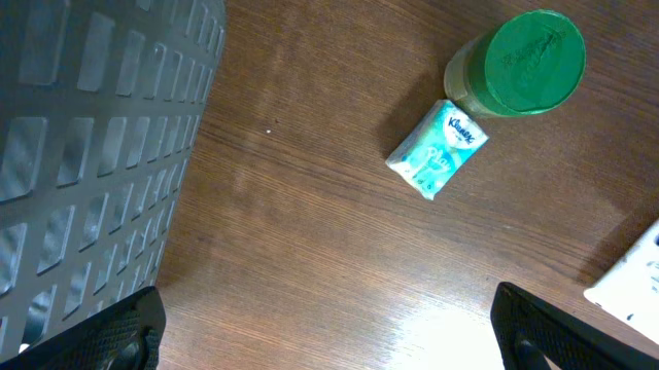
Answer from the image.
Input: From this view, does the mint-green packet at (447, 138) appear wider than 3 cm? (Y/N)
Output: Y.
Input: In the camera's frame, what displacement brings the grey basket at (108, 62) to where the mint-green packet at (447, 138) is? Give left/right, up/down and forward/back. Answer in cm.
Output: 17.8 cm to the right, 0.6 cm down, 15.5 cm forward.
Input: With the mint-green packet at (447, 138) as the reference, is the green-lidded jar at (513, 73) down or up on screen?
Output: Up.
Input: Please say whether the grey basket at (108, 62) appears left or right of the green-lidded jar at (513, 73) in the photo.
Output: Left.
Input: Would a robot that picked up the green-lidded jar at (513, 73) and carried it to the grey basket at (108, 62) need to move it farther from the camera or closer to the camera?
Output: Closer.
